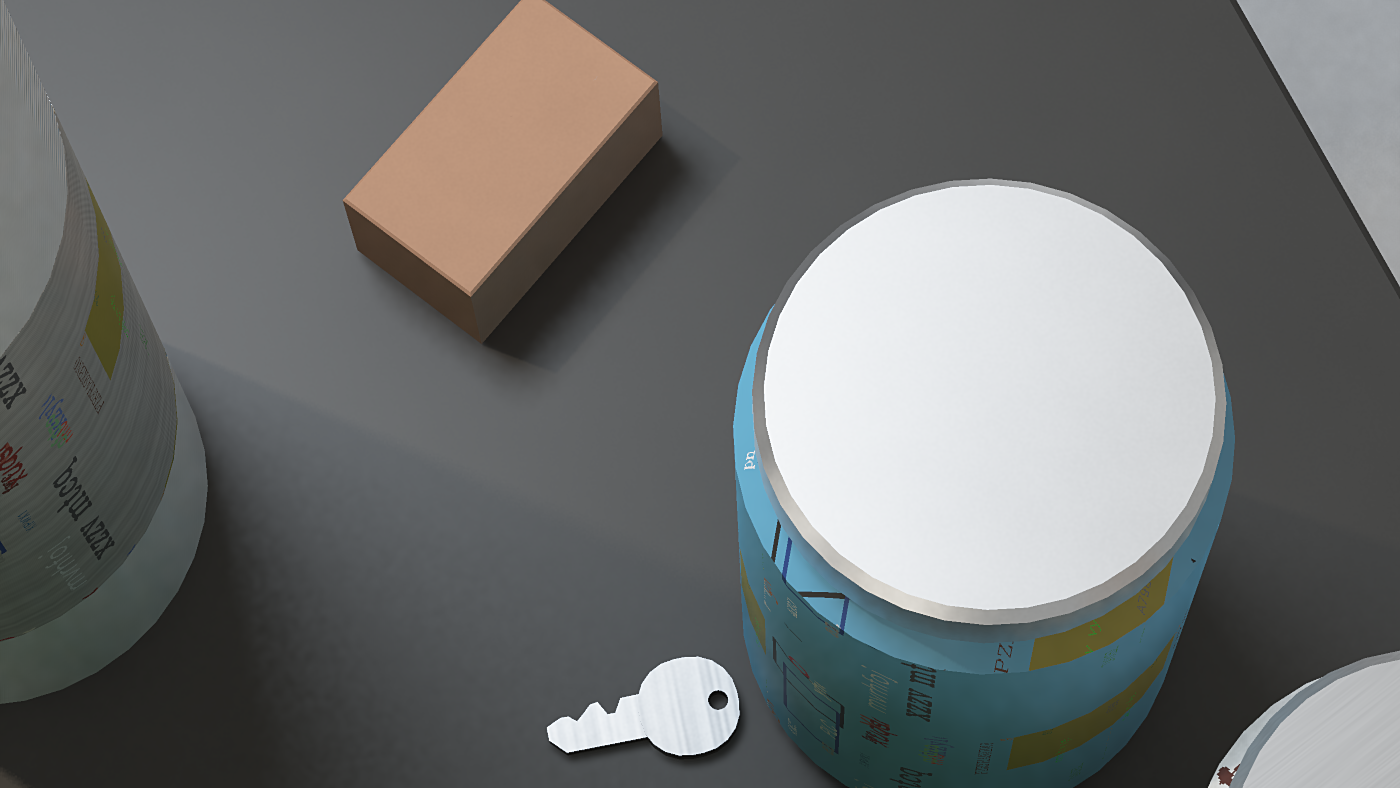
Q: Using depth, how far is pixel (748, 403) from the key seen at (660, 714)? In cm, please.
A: 11.5 cm
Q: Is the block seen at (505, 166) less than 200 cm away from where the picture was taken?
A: yes
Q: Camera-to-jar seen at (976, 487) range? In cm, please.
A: 61.6 cm
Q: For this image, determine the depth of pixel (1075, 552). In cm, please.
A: 61.2 cm
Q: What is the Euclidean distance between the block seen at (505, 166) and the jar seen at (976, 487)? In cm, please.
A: 17.0 cm
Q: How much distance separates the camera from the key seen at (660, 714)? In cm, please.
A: 73.7 cm
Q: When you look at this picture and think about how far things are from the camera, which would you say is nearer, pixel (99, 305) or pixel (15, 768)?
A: pixel (99, 305)
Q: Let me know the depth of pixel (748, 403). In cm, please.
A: 64.1 cm
